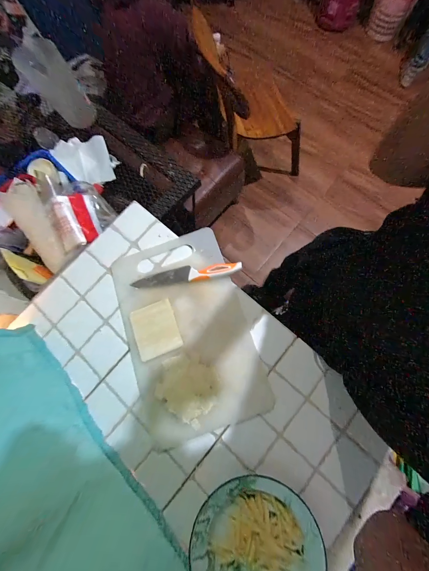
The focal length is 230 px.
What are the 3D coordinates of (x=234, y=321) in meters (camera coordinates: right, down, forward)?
(0.046, 0.071, 0.493)

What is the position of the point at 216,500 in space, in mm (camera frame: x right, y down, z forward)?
(7, 361, 426)

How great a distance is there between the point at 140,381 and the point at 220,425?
17.6 centimetres

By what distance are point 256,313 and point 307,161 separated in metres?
1.498

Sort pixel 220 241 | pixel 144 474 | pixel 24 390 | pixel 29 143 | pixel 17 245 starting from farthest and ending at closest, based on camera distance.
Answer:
pixel 220 241
pixel 29 143
pixel 17 245
pixel 144 474
pixel 24 390

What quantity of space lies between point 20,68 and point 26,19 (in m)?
0.946

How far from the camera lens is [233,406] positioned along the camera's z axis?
46.2 cm

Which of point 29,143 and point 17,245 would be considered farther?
point 29,143

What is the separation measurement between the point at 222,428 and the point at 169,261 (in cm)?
35.2

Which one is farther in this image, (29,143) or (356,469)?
(29,143)

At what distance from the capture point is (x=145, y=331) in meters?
0.507

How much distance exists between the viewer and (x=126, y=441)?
0.493m

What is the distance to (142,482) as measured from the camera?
460 mm

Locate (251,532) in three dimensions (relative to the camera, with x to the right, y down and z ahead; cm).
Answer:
(6.6, 41.6, 43.0)

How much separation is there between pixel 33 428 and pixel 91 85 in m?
1.521

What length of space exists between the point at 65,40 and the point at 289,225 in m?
1.716

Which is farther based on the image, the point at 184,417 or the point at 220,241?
the point at 220,241

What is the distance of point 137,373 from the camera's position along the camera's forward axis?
0.493m

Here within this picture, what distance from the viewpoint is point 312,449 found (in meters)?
0.443

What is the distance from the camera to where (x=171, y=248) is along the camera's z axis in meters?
0.535

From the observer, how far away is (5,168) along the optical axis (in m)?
0.746

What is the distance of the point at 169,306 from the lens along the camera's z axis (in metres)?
0.513

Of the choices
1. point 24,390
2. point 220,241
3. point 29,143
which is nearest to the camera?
point 24,390
